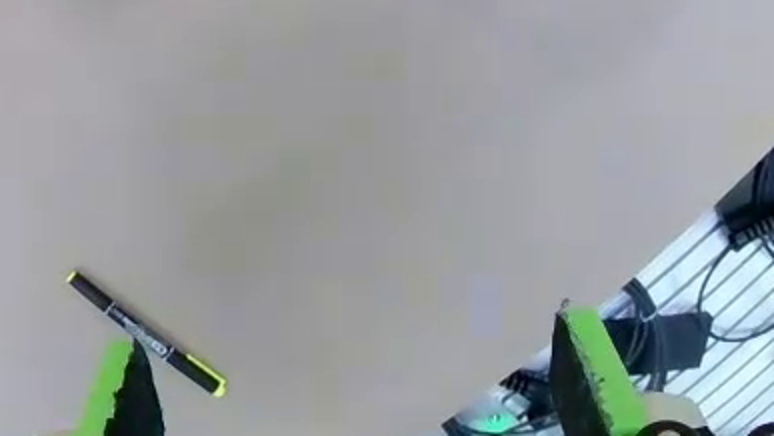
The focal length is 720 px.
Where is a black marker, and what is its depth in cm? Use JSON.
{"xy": [103, 303], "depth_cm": 46.5}
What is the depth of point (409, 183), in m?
0.445
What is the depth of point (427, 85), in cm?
43.0
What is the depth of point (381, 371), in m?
0.481
